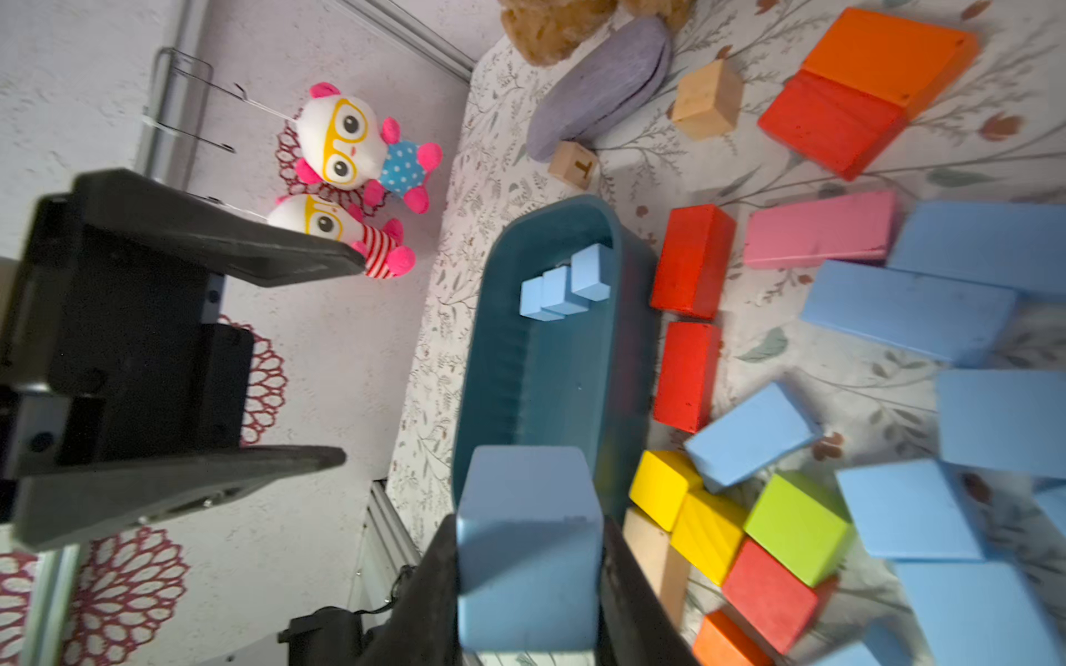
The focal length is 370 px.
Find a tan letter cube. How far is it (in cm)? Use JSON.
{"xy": [572, 165], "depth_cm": 33.5}
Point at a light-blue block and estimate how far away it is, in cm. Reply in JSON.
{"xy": [527, 548], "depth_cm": 7.3}
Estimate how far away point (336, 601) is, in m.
0.688
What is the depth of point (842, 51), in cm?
18.9
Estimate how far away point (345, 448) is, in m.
0.666
